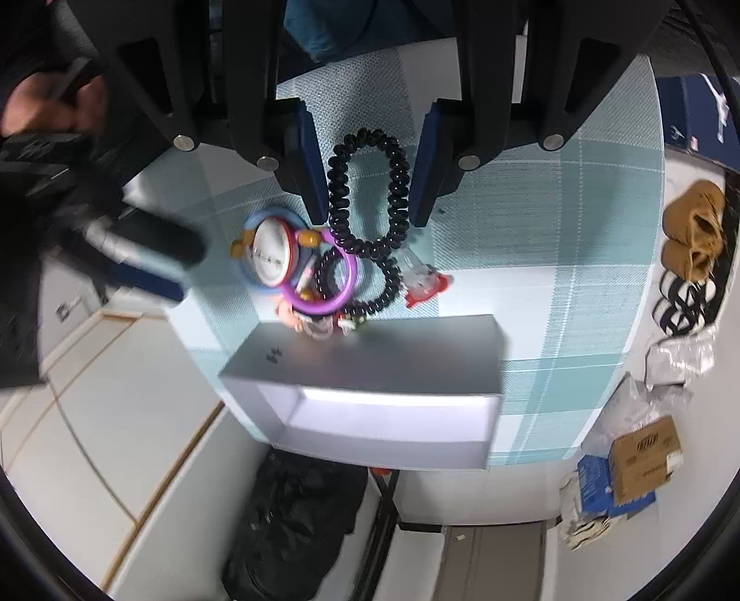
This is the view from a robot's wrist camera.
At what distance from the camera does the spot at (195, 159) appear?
15.8 cm.
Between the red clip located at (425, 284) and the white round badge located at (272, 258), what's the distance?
8.8 cm.
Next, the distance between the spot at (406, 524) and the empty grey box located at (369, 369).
245.1 cm.
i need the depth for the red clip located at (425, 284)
15.1 cm.
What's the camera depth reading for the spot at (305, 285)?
16.9 cm.
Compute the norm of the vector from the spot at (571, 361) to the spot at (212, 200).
28.4 cm.
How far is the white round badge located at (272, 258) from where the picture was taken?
15.9 cm.
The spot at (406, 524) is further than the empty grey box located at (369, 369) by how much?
154.4 cm.
